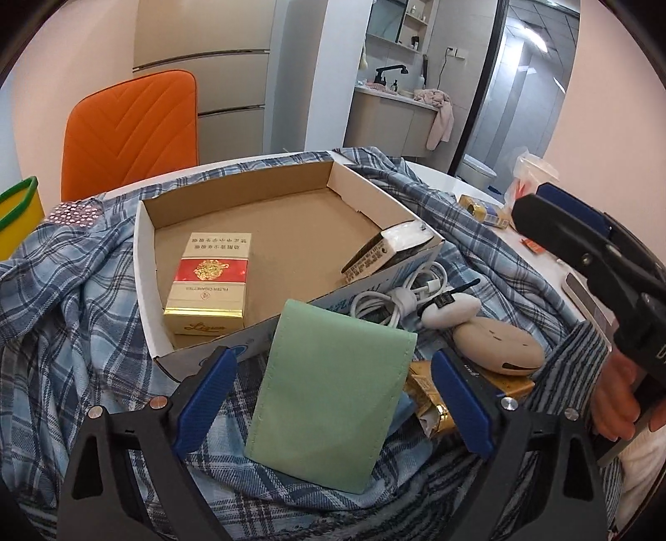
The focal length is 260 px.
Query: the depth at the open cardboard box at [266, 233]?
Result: Its depth is about 24.7 cm.
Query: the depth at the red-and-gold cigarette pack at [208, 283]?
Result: Its depth is about 16.1 cm.
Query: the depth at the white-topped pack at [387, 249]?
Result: Its depth is about 16.3 cm.
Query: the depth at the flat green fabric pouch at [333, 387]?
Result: Its depth is about 11.4 cm.
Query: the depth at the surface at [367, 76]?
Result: Its depth is about 136.1 cm.
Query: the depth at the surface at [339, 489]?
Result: Its depth is about 10.0 cm.
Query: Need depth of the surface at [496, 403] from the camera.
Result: 6.3 cm from the camera.
